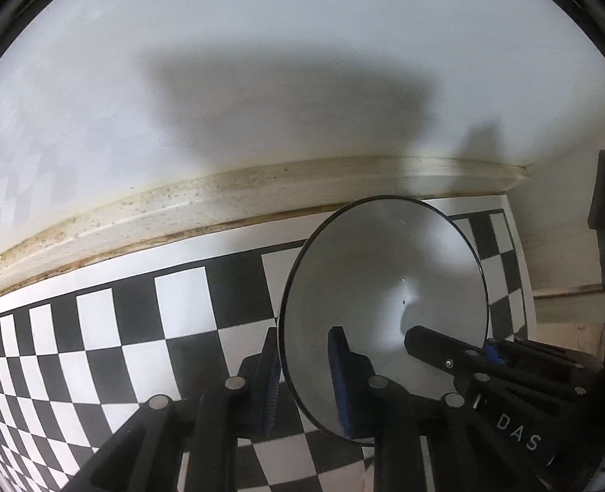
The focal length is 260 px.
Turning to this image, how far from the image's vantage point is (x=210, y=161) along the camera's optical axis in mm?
132

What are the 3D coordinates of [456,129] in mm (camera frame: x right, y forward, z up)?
(105, 139, 83)

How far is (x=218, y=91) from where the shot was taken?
0.084 metres

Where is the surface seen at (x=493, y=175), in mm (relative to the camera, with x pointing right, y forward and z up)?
(193, 198, 76)

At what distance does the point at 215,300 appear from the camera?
15.5cm

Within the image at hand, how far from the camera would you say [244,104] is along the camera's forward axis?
97mm

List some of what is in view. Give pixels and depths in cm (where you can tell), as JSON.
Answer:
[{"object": "black-and-white checkered mat", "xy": [136, 317], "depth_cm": 14.3}, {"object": "white bowl", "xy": [385, 284]}]

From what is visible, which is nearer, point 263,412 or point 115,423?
point 263,412

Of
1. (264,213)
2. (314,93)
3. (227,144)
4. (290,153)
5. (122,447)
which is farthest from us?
(264,213)

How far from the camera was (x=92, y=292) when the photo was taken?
5.48 inches

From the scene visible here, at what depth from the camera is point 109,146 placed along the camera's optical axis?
3.50 inches

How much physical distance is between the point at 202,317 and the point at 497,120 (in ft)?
0.808

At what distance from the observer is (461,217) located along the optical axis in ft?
0.653

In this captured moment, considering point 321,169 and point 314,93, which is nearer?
point 314,93

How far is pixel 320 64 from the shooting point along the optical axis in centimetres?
8.2

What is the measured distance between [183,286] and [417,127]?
18.3 cm

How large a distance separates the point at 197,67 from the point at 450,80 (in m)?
0.114
